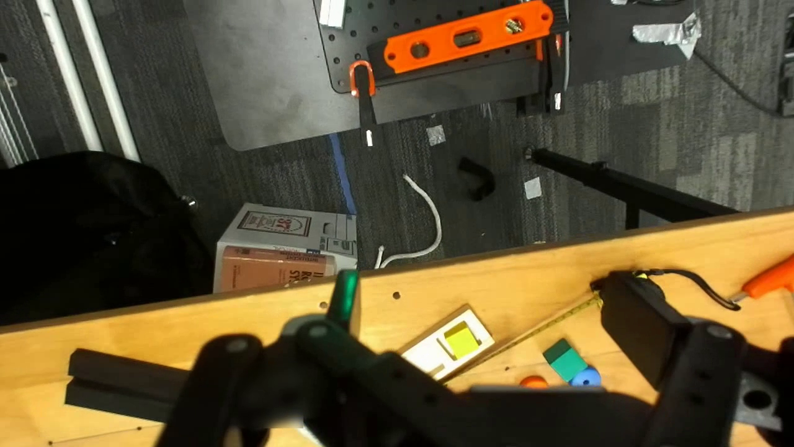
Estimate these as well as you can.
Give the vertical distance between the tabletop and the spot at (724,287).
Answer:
0.0 inches
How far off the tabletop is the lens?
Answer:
17.7 inches
